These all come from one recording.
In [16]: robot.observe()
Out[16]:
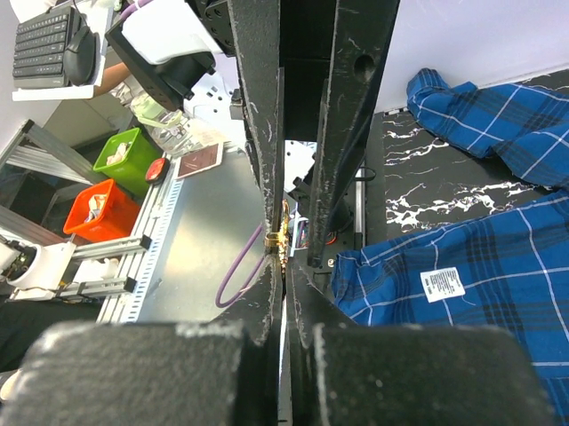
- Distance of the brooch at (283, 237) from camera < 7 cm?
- no
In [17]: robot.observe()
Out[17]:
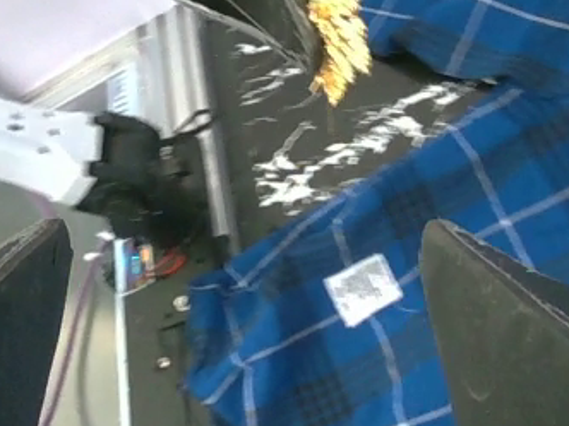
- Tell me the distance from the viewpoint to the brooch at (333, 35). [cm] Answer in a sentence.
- That's 20.2 cm.
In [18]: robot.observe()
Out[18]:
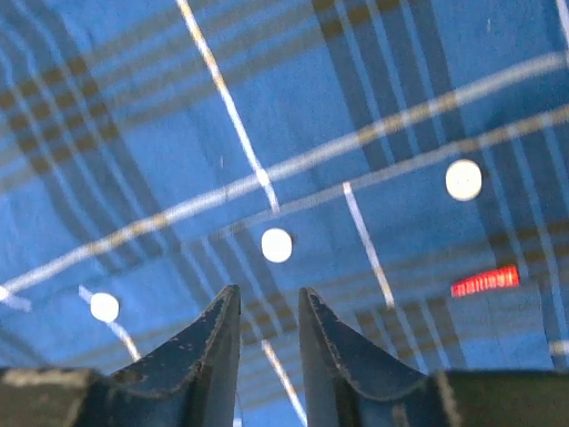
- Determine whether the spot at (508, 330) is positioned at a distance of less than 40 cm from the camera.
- yes
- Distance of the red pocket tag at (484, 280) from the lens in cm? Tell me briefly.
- 17.8 cm.
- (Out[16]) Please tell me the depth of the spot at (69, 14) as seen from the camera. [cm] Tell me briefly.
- 63.7 cm from the camera.
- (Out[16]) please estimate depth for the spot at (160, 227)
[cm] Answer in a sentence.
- It's roughly 83.4 cm from the lens.
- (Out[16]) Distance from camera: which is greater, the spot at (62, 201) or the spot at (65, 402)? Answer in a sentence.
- The spot at (62, 201), it's more distant.
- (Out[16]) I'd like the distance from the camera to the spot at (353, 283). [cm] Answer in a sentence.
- It's 51.4 cm away.
